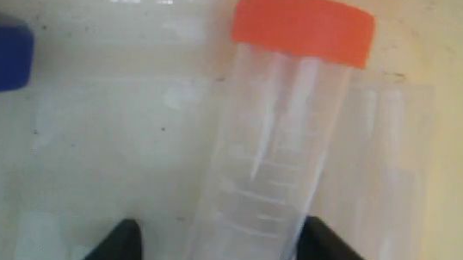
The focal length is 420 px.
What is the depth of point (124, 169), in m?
0.119
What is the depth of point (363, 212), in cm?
13.5
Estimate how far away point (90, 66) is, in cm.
11.0
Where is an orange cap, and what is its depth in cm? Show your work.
Position in the image: (302, 26)
Endpoints: (235, 12), (372, 40)
Apparent span = sqrt((372 - 235)^2 + (40 - 12)^2) = 140 px
Real span ≈ 3.6 cm
Distance = focal length * real span / apparent span = 420 * 3.6 / 140 = 10.8 cm
